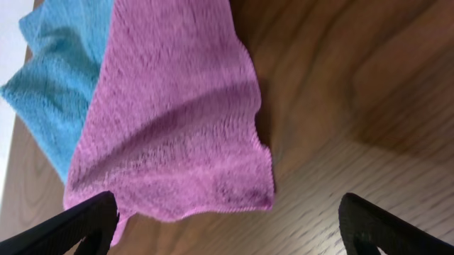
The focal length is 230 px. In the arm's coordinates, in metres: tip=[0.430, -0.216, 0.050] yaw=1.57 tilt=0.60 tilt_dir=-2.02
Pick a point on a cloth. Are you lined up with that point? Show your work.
Cloth: at (171, 151)
Spot straight below the gripper: (273, 168)
Error right in the image ~ -0.071 m
Error up in the image ~ 0.004 m
Image right, in the arm's axes = (cos(yaw), sin(yaw)) = (cos(1.57), sin(1.57)) = (0.001, 1.000)
Image up, in the arm's axes = (-sin(yaw), cos(yaw)) = (-1.000, 0.001)
Move = error right * image right + error up * image up = -0.071 * (0.001, 1.000) + 0.004 * (-1.000, 0.001) = (-0.004, -0.071) m
Target = tip + move = (0.430, -0.216) + (-0.004, -0.071) = (0.426, -0.287) m
Distance to move = sqrt((-0.004)**2 + (-0.071)**2) = 0.071 m
Lined up (within 0.02 m)? 0.071 >= 0.02, so no
